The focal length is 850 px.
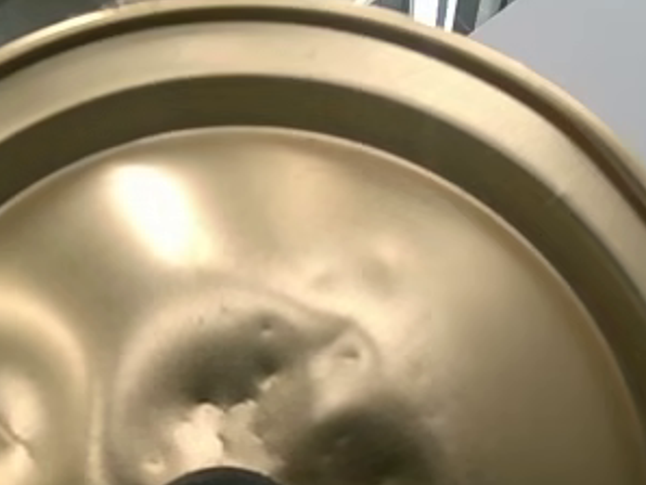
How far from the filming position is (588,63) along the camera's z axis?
39.0cm

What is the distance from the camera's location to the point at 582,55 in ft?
1.28

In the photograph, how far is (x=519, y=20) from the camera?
0.39 metres

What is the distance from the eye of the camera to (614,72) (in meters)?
0.39
